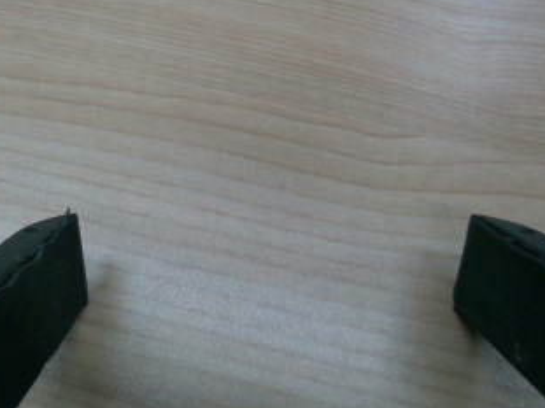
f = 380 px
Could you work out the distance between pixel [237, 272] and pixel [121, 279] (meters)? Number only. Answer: 0.030
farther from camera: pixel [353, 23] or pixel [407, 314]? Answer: pixel [353, 23]
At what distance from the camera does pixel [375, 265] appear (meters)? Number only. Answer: 0.104
